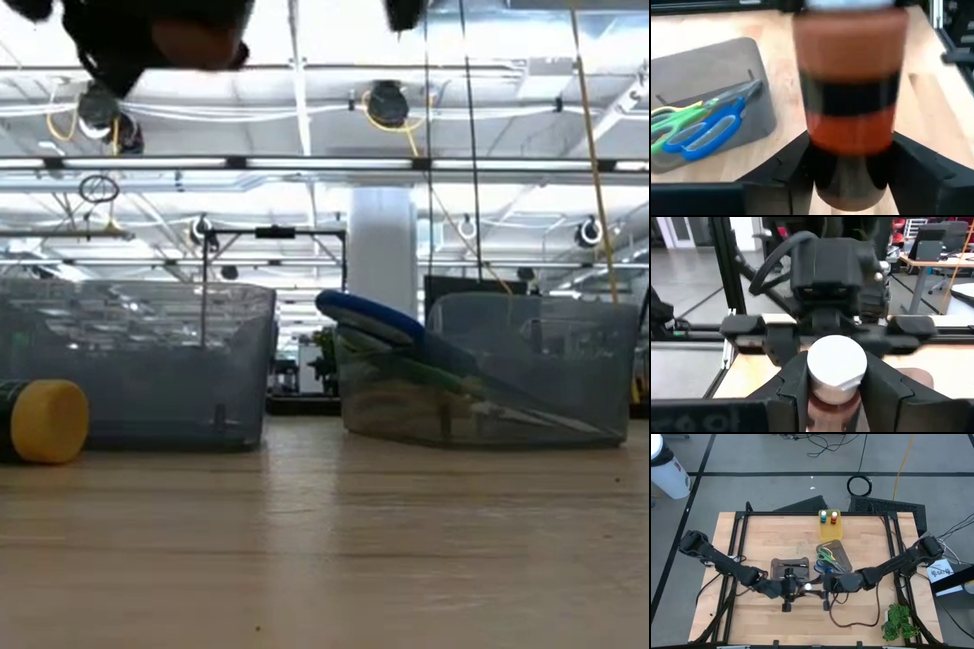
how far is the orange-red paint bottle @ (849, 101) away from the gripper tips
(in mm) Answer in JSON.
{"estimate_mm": 46}
